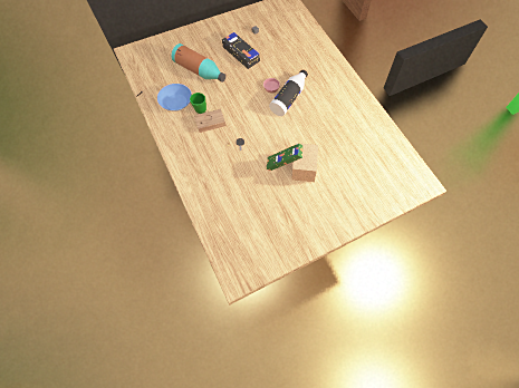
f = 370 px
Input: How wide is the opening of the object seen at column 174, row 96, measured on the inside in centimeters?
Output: 11.0
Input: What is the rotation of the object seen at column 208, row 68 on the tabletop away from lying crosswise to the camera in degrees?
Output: 35
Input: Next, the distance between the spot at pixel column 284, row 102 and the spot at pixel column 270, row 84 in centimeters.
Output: 13.9
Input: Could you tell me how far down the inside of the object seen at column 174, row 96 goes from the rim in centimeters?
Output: 2.7
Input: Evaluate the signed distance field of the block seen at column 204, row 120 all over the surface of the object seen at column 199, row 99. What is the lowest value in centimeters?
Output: 1.4
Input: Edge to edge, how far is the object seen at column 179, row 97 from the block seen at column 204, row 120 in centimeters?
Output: 4.4
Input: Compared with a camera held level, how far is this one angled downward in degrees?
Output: 64
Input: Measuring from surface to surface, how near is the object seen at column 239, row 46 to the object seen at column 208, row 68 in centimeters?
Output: 8.9
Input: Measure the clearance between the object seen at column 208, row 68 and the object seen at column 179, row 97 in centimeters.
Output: 6.3
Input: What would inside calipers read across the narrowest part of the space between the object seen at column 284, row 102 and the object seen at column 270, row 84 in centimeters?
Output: 2.1
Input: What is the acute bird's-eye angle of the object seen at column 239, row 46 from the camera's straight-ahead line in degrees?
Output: 37
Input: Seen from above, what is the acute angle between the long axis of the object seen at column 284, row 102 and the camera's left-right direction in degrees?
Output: 58
